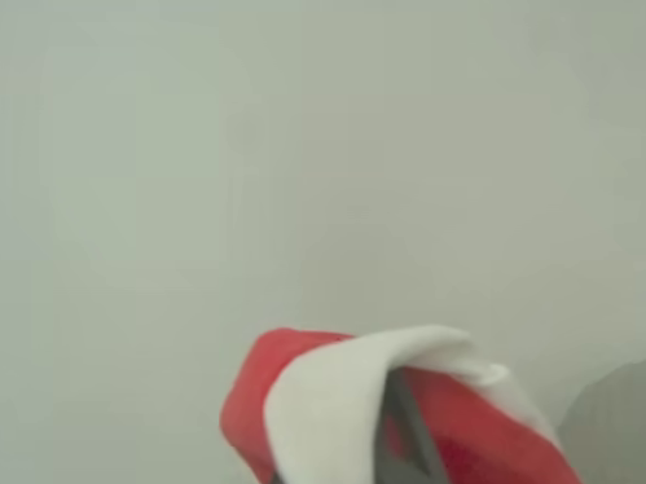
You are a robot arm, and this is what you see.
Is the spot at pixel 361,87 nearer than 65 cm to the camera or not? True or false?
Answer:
true
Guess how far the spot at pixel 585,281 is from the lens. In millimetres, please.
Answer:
The spot at pixel 585,281 sits about 496 mm away.
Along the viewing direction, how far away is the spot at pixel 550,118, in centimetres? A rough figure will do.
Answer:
The camera is 47 cm from the spot at pixel 550,118.
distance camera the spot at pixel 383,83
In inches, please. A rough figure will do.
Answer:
19 in or so.
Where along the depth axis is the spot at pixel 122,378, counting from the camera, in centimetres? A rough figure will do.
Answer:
Depth: 59 cm.
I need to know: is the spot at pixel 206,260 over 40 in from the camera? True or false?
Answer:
false
